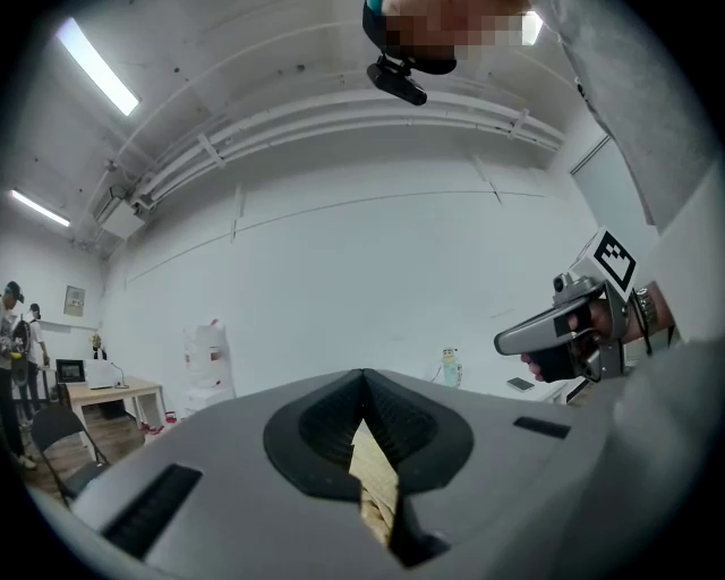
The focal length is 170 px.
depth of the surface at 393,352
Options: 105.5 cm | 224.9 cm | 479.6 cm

105.5 cm

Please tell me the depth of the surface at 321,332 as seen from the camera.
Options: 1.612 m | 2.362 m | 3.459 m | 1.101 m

1.101 m

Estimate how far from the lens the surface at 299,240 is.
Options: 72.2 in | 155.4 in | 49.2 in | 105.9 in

49.2 in

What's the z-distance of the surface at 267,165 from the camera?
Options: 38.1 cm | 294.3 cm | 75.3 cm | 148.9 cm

148.9 cm

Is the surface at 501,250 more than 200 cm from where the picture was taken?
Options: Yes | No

No

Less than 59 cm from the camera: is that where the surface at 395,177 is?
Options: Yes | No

No

